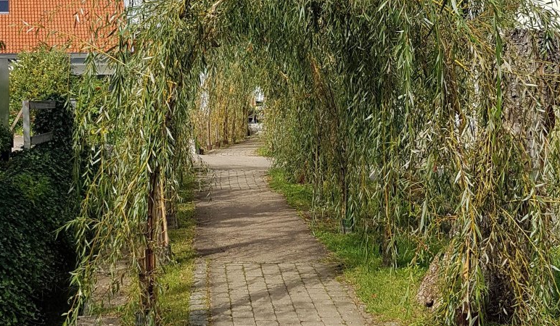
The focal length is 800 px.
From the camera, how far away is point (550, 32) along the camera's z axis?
6.48m

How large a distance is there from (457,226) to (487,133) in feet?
2.90

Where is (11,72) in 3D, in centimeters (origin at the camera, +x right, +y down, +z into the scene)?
(-799, -272, 2331)

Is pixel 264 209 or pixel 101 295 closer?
pixel 101 295

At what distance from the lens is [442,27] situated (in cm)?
617

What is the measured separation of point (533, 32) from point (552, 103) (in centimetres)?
59

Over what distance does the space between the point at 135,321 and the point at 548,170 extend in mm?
3564

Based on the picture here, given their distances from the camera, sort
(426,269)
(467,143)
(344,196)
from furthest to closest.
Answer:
(344,196), (426,269), (467,143)

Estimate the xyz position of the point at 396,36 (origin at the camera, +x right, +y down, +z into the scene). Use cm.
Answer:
(105, -114, 729)

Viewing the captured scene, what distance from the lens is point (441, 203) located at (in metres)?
6.47

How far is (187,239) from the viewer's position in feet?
38.8

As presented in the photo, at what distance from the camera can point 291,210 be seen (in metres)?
14.5

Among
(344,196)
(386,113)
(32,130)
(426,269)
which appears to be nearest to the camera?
(386,113)

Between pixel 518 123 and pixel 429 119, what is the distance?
3.15 ft

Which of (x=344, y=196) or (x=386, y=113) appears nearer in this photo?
(x=386, y=113)

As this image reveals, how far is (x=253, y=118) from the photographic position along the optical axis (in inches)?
1655

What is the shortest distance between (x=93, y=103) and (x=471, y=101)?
3.04 metres

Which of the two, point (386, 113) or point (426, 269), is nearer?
point (386, 113)

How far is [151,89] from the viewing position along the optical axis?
6.09 m

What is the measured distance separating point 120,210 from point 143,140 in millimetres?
576

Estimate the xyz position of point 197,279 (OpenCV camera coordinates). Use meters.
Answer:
(-0.96, 1.37, 9.26)

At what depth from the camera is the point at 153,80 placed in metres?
6.08

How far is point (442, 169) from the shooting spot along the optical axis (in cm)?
628
